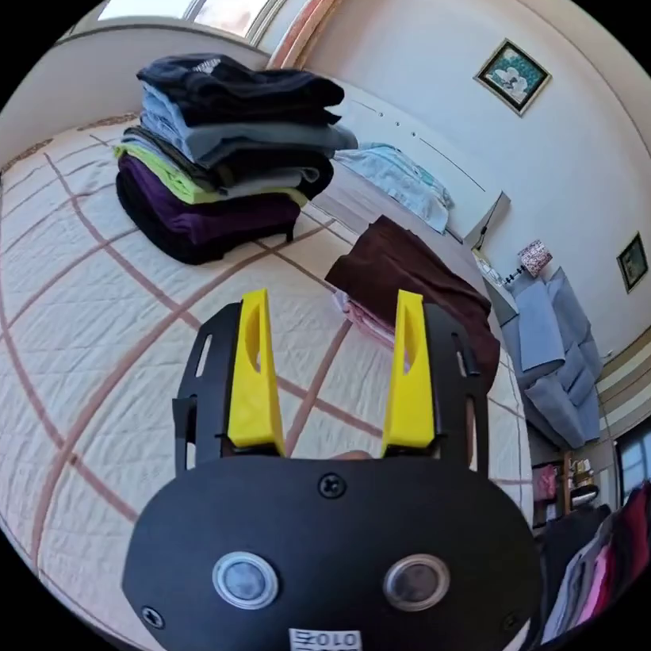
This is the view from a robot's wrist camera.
- Find the depth of the point at (189, 391).
- Approximately 7 cm.
- Answer this for the image: the point at (315, 398) closer to the camera than the point at (492, 448)? Answer yes or no.
- yes
- Hey, which is nearer the camera, the point at (263, 212) or the point at (329, 236)?
- The closer one is the point at (263, 212).
- camera to the point at (422, 161) distance pls
- 123 cm, roughly.
- Camera distance of the point at (520, 266)?
- It's roughly 139 cm from the lens.
- Please determine how far apart the point at (315, 398) and the point at (189, 391) are.
- Close to 19 cm.
- How far would I have to move to get from the point at (520, 266) to the point at (422, 161) in a straight line?
- Estimated: 119 cm.
- What's the 3D distance the point at (329, 236) to the point at (263, 212)?
- Around 19 cm.
